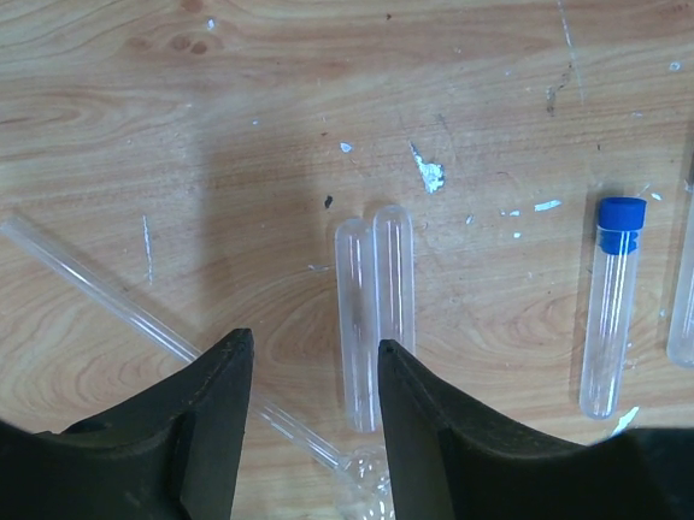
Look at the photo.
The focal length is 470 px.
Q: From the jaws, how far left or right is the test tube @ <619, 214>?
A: About 9.7 centimetres right.
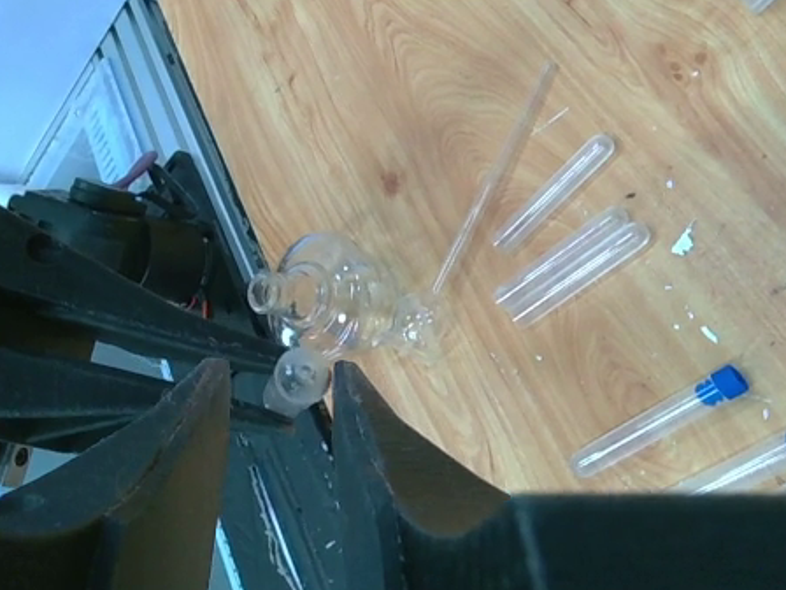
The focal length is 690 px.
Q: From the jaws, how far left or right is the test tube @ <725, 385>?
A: About 17.9 centimetres right.
